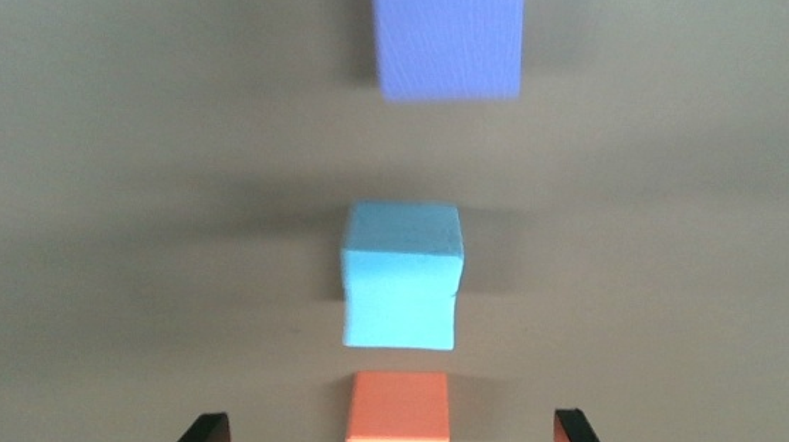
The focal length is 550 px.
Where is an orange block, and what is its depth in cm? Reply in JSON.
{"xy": [399, 431], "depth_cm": 34.9}
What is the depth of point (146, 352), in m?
0.383
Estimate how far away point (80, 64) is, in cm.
29.4
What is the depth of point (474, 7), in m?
0.229
